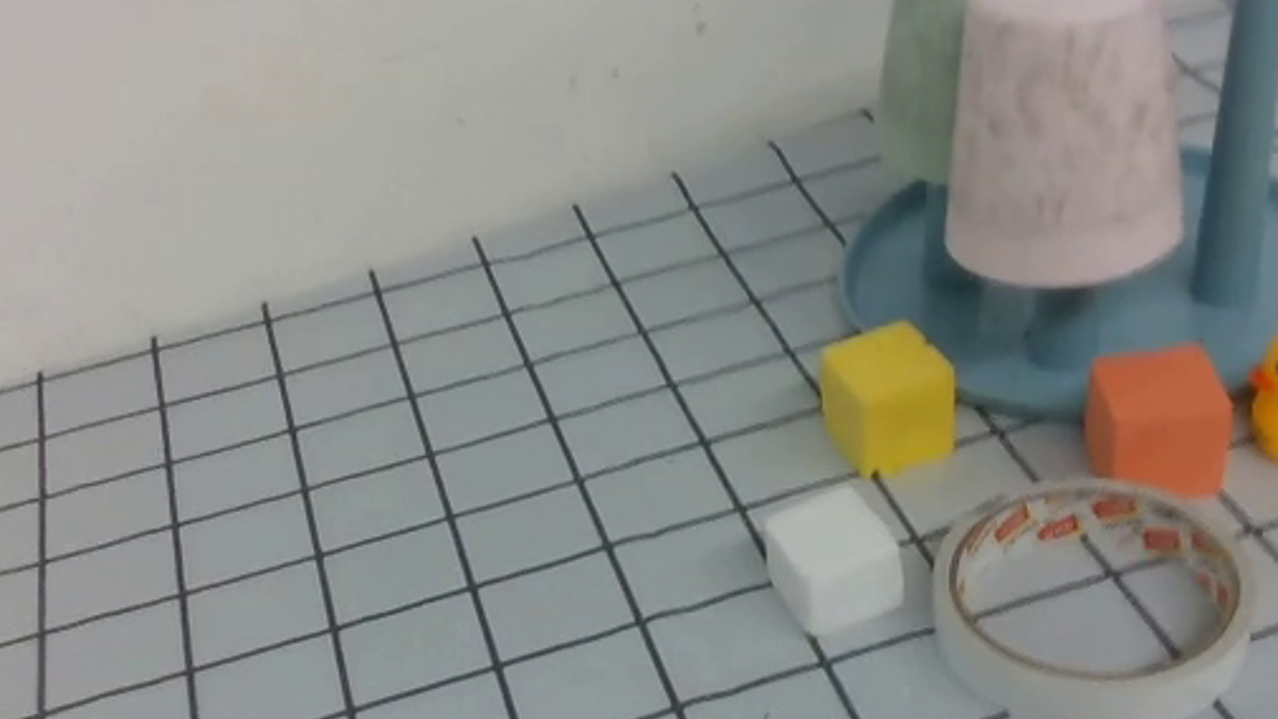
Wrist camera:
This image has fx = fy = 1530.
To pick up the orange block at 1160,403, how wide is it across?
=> Roughly 0.044 m.
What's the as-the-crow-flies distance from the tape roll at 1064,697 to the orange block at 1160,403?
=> Roughly 0.112 m.
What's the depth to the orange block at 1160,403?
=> Roughly 0.483 m.
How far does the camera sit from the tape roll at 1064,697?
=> Roughly 0.429 m.
